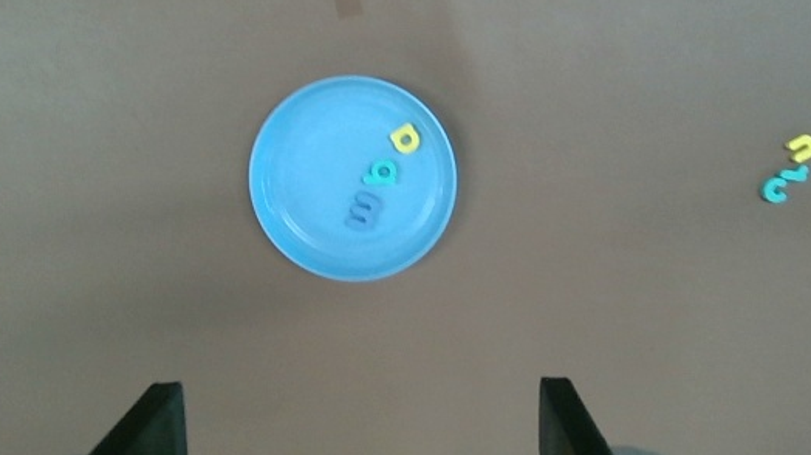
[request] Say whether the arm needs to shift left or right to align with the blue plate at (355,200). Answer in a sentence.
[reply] With respect to the fingers, the blue plate at (355,200) is located on the left.
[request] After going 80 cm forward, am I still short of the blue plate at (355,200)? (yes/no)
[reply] no
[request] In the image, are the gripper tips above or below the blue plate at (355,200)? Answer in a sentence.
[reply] The gripper tips appear below the blue plate at (355,200) in the image.
